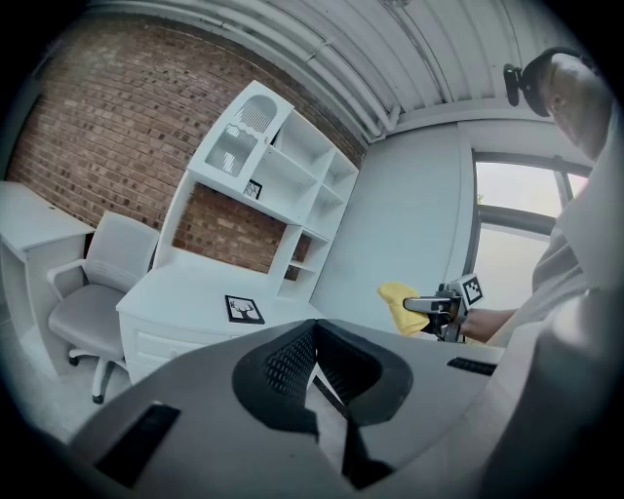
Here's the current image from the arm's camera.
What's the depth to the surface at column 372, row 141? (Unit: m) -> 1.37
which is deeper the surface at column 354, row 168 or the surface at column 339, row 294 -> surface at column 339, row 294
Judging from the image, how far is the surface at column 309, row 250 from the surface at column 249, row 327? (Unit: m) -> 0.81
From the camera's point of view, how much farther is the surface at column 357, row 134 than the surface at column 309, row 250? (Unit: m) -> 0.21
Between the surface at column 249, row 327 and the surface at column 294, row 311, which is nearer the lens? -> surface at column 249, row 327
